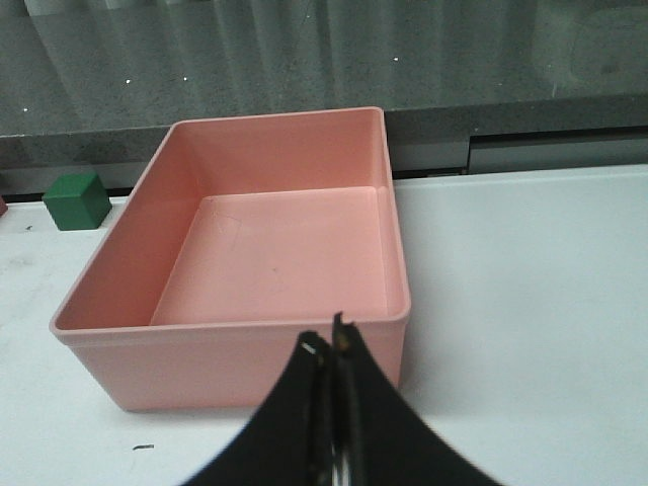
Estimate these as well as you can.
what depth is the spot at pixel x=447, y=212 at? 56.1 centimeters
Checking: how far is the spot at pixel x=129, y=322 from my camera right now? 42.7 centimeters
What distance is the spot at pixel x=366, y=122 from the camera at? 56.0 centimeters
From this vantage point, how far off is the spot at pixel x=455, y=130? 57.8 centimeters
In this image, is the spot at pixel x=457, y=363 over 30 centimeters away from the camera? Yep
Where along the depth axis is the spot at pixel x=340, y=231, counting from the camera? 54.5 centimeters
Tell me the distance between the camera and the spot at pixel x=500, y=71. 62.8 centimeters
